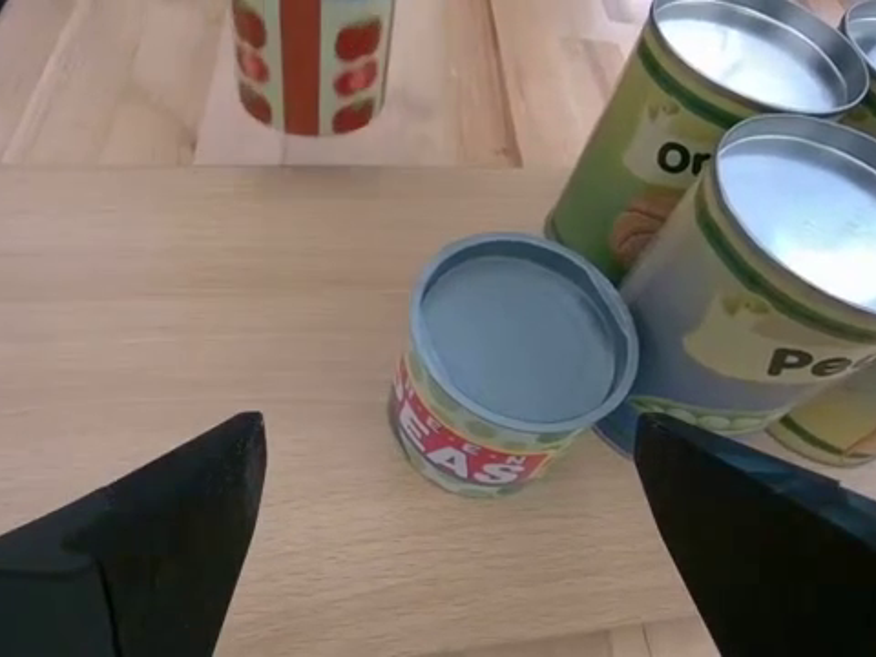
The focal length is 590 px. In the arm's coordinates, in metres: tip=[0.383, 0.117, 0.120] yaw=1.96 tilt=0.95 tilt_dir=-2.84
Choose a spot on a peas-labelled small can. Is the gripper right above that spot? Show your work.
Peas-labelled small can: pixel (800, 271)
Going straight down, the gripper lands at: (405, 547)
Gap right in the picture ≈ 0.076 m
Gap up in the picture ≈ 0.037 m
Picture right, in the arm's axes = (cos(yaw), sin(yaw)) = (cos(1.96), sin(1.96)) = (-0.379, 0.925)
Picture up, in the arm's axes = (-sin(yaw), cos(yaw)) = (-0.925, -0.379)
Move = gap right × picture right + gap up × picture up = 0.076 × (-0.379, 0.925) + 0.037 × (-0.925, -0.379) = (-0.063, 0.056) m
Target = tip + move = (0.383, 0.117) + (-0.063, 0.056) = (0.320, 0.173) m
Distance to move = √((-0.063)² + 0.056²) = 0.084 m
Lined up (within 0.02 m)? 0.084 ≥ 0.02, so no
